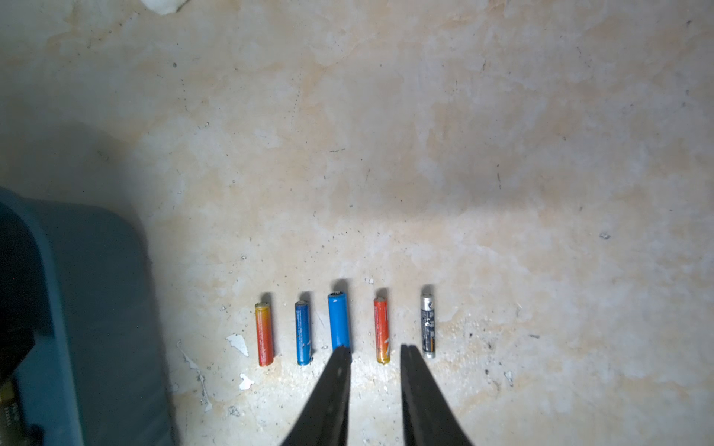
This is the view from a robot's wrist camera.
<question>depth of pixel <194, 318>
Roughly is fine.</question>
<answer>8 in.</answer>
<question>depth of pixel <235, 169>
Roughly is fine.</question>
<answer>8 in.</answer>
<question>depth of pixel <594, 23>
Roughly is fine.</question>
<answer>7 in.</answer>
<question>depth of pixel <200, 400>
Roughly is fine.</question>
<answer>8 in.</answer>
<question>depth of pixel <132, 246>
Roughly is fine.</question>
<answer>7 in.</answer>
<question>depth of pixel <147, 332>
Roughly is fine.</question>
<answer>7 in.</answer>
